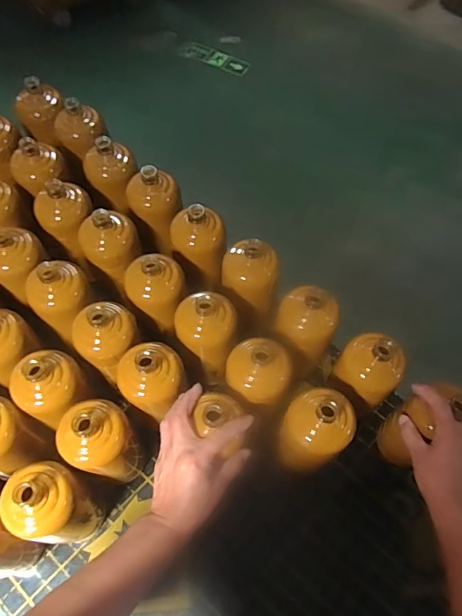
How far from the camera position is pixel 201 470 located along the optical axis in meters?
0.461

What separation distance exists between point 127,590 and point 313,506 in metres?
0.296

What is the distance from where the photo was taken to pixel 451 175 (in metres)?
1.827

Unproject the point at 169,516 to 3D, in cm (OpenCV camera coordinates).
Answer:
(-6.6, 22.2, 45.4)

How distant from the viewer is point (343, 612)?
21.34 inches

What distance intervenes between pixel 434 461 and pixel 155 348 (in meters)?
0.348

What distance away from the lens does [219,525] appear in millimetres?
594

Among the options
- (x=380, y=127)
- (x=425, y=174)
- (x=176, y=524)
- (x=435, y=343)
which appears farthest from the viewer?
(x=380, y=127)

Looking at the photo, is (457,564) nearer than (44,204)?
Yes

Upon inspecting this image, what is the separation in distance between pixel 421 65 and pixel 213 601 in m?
2.450

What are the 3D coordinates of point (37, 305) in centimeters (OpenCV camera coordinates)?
(-25.8, -0.1, 60.8)

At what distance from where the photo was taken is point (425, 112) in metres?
2.286

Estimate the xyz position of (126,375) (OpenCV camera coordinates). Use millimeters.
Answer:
(-129, 86, 549)

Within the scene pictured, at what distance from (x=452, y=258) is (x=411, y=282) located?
16.4cm

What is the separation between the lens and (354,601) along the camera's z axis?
550mm

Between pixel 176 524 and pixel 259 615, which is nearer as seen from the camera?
pixel 176 524

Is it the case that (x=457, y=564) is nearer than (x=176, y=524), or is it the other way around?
(x=457, y=564)

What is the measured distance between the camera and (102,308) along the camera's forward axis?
22.15 inches

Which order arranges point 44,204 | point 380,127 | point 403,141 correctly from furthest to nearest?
point 380,127
point 403,141
point 44,204

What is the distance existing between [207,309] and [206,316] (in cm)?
1.3

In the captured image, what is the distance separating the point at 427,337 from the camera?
165.3 cm

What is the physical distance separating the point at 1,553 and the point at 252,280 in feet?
1.581

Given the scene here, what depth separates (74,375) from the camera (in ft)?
1.805
